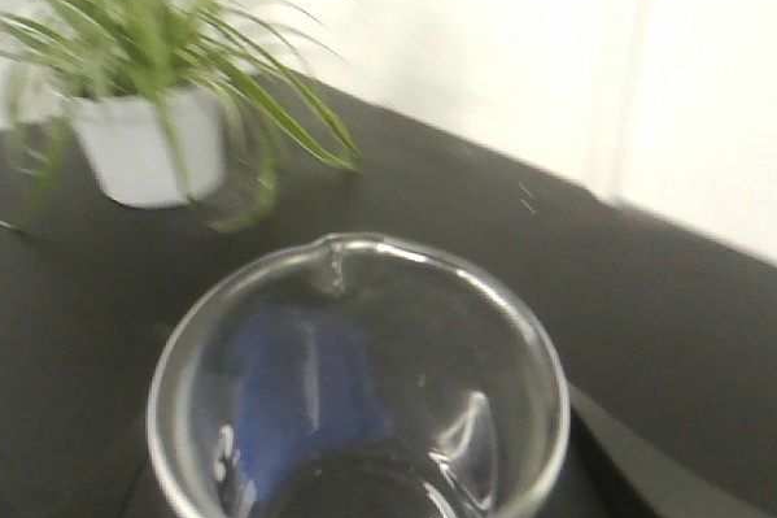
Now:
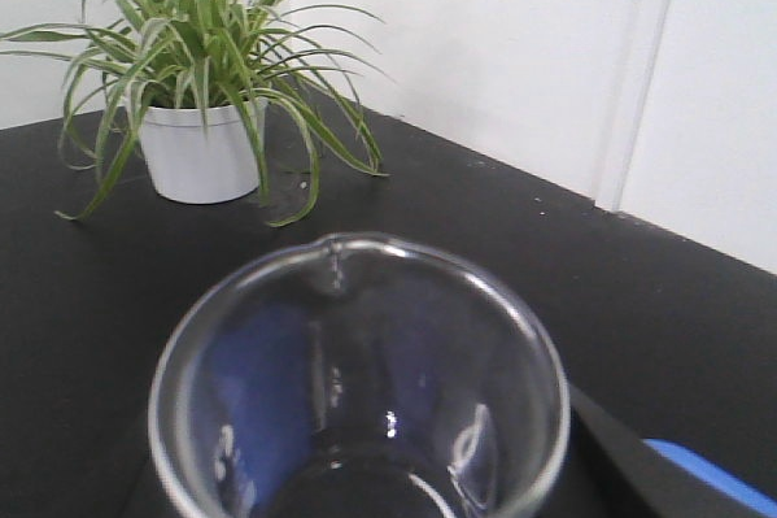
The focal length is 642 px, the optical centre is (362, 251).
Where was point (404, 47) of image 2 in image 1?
[385, 28]
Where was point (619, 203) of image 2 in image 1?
[615, 189]
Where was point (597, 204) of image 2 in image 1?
[591, 191]
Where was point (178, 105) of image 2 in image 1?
[111, 97]
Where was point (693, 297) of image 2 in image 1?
[693, 297]
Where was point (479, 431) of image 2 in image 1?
moved
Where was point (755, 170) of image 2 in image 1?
[766, 144]
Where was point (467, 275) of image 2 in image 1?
moved
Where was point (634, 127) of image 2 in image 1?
[627, 101]
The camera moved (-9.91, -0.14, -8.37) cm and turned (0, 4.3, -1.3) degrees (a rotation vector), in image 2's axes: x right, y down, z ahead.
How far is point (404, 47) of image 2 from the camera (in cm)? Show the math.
In image 1: (385, 28)
Lens distortion: small
Corrected for the turn = (385, 28) rotated by (0, -4.3, 1.3) degrees = (342, 28)
Disparity in x = 342 - 404 = -62 px
Pixels from centre = 342 - 362 = -20 px
Depth = (focal length · move right - pixels from centre · move ahead) / disparity = (642 · (-9.91) - (-20) · (-8.37)) / (-62) = (-6362.22 - 167.4) / (-62) = -6529.62 / (-62) = 105.3 cm
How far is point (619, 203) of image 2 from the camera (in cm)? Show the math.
In image 1: (615, 189)
Lens distortion: small
Corrected for the turn = (615, 189) rotated by (0, -4.3, 1.3) degrees = (562, 196)
Disparity in x = 562 - 619 = -57 px
Pixels from centre = 562 - 362 = 200 px
Depth = (focal length · move right - pixels from centre · move ahead) / disparity = (642 · (-9.91) - 200 · (-8.37)) / (-57) = (-6362.22 - (-1674)) / (-57) = -4688.22 / (-57) = 82.2 cm
